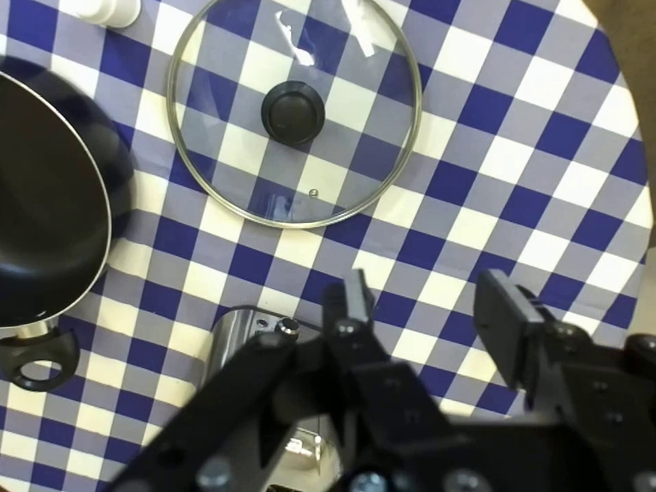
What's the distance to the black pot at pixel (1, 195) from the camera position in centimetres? The distance between the lens and the black pot at pixel (1, 195) is 53.0cm.
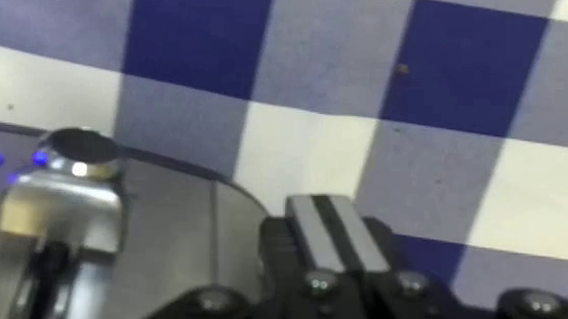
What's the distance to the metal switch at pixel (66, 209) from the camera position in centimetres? The distance between the lens and the metal switch at pixel (66, 209) is 18.9cm.
